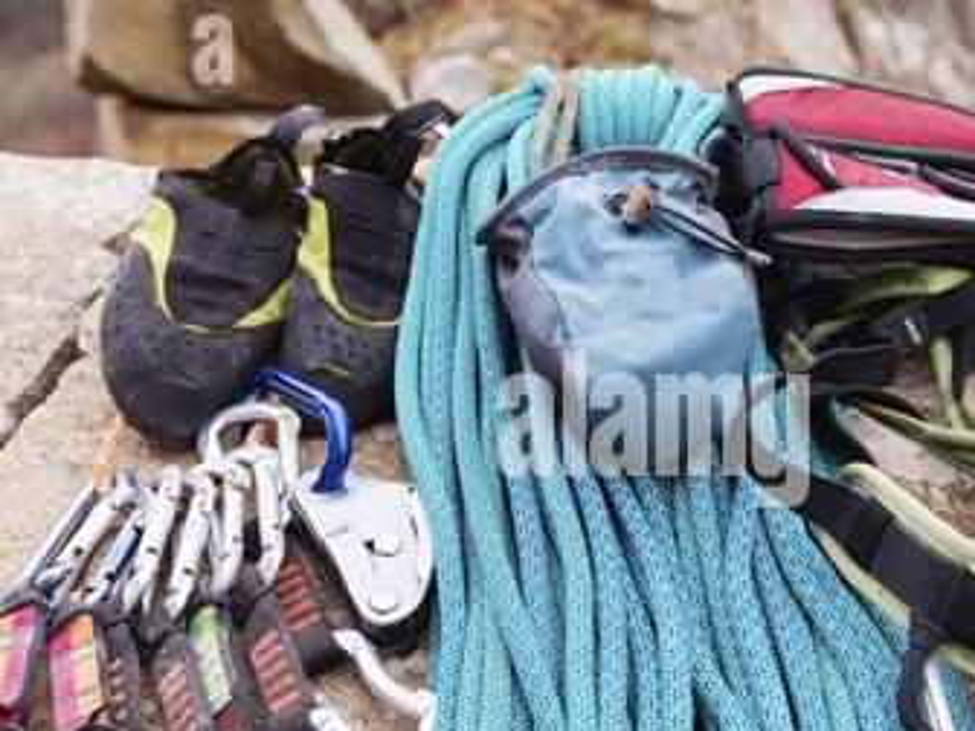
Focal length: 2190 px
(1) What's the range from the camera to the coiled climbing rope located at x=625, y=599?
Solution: 1.050 metres
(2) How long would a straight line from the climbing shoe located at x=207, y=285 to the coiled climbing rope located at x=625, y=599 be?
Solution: 0.291 metres
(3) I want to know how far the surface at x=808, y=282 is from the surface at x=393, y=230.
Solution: 0.233 metres
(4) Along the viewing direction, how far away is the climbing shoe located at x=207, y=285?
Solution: 1.154 metres
